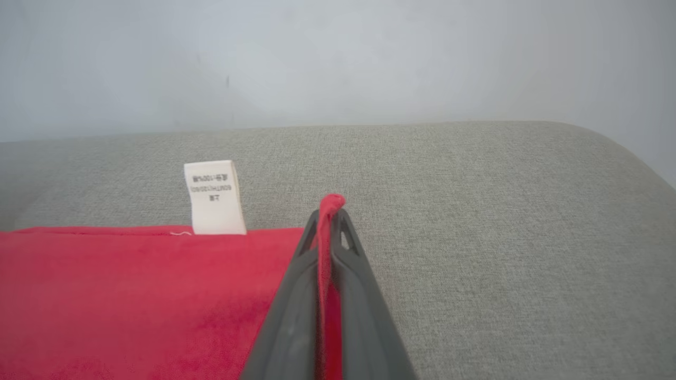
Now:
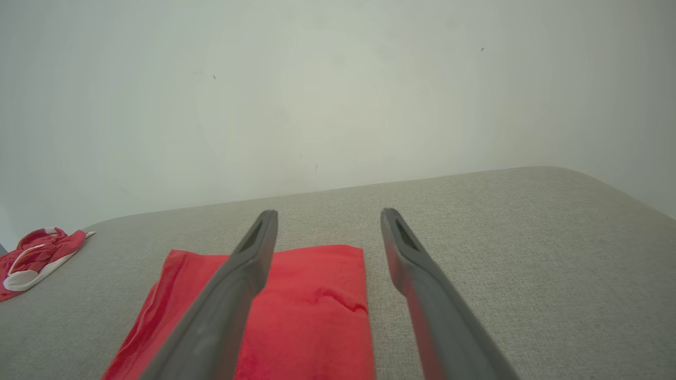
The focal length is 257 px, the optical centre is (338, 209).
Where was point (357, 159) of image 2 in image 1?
[289, 78]
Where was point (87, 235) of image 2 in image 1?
out of view
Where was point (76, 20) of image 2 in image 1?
out of view
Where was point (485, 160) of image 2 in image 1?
[483, 98]
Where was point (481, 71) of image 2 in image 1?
out of view
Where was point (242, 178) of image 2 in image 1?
[109, 97]
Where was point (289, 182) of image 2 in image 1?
[186, 108]
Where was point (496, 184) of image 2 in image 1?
[505, 165]
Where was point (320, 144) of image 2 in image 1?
[224, 46]
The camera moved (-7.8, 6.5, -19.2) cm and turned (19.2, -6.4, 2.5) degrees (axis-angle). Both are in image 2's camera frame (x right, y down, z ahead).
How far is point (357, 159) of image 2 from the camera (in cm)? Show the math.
Match in image 1: (289, 78)
Lens distortion: small
Corrected for the turn = (289, 78) rotated by (-19.2, 6.4, -2.5) degrees = (319, 176)
Disparity in x = 319 - 357 = -38 px
Pixels from centre = 319 - 338 = -19 px
Depth = (focal length * move right - pixels from centre * move ahead) / disparity = (257 * (-7.8) - (-19) * (-19.2)) / (-38) = (-2004.6 - 364.8) / (-38) = -2369.4 / (-38) = 62.4 cm
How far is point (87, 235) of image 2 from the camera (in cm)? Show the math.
Match in image 1: out of view, so can't triangulate
Estimated depth ≈ 50.1 cm
